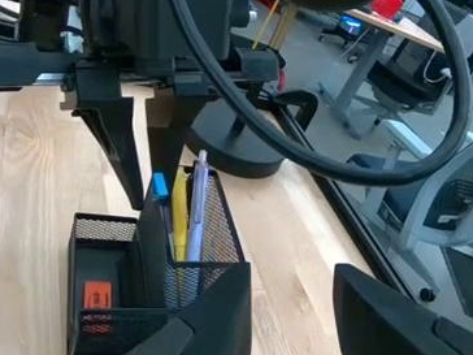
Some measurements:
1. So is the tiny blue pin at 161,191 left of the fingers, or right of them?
Left, I think.
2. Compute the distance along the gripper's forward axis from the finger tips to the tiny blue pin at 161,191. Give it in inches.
Approximately 6.4 inches.
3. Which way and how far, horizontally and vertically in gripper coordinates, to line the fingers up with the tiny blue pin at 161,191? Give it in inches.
Go 2.7 inches to the left and 1.2 inches down.
